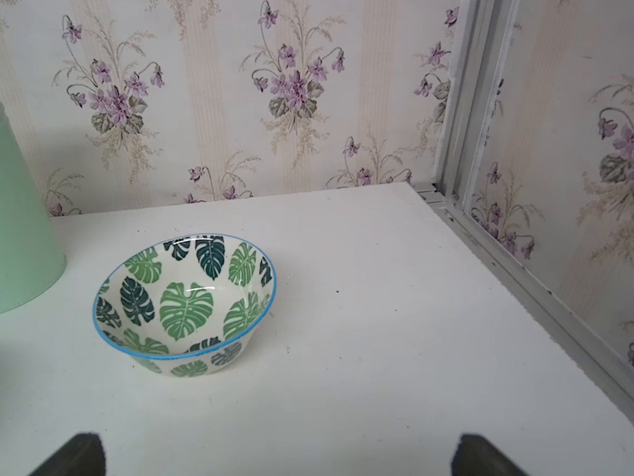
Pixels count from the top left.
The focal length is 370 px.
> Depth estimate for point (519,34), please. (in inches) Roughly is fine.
I'd estimate 18 in.
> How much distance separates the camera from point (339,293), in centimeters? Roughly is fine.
Depth: 33 cm.
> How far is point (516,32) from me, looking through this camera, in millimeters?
Maybe 454 mm.
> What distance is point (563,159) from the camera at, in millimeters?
I'd say 412 mm.
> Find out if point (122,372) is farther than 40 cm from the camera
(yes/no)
no
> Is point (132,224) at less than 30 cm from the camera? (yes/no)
no
